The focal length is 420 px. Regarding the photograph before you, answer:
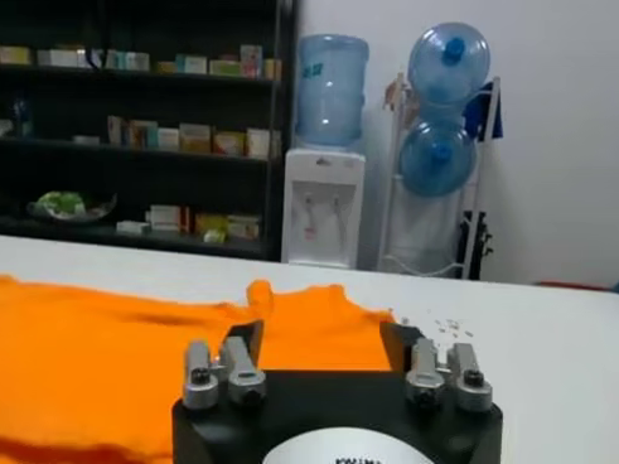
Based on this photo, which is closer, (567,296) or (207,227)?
(567,296)

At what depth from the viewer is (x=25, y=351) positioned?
14.42 inches

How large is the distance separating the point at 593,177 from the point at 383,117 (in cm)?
91.1

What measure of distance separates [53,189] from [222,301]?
1972mm

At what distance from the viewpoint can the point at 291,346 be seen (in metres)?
0.406

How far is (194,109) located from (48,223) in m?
0.838

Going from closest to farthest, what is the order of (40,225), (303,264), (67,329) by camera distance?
(67,329) → (303,264) → (40,225)

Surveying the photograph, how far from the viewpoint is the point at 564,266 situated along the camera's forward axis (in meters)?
1.862

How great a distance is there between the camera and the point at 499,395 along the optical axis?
13.85 inches

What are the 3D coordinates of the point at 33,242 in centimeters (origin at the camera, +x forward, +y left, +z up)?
(64.7, 43.5, -1.7)

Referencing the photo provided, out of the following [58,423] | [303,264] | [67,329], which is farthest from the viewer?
[303,264]

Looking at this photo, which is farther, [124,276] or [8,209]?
[8,209]

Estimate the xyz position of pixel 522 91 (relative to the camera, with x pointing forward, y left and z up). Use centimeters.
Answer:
(171.4, -87.0, 57.4)

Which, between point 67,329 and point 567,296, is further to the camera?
point 567,296

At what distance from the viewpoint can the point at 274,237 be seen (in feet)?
6.180

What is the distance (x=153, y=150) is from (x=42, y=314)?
136.8 centimetres

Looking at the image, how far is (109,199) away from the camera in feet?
6.611

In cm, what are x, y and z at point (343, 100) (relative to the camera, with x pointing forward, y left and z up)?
(152.5, -12.3, 47.9)

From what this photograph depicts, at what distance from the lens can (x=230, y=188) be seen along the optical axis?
1.938m

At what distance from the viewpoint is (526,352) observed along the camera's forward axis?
42.4 centimetres

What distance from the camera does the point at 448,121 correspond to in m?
1.540

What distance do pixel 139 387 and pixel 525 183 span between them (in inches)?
72.54

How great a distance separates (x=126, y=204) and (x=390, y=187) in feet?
4.181
